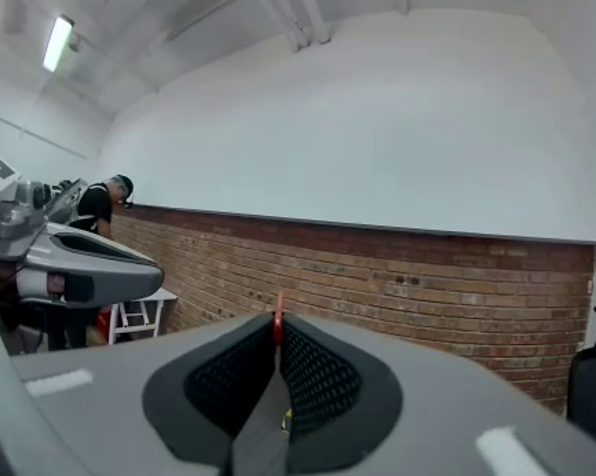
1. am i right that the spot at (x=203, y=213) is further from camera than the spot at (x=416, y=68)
yes
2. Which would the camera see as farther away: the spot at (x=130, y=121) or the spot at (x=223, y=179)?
the spot at (x=130, y=121)
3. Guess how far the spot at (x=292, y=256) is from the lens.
1.126 m
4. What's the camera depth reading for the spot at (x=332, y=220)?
0.936 m
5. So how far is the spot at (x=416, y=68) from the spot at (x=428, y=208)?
0.804 m
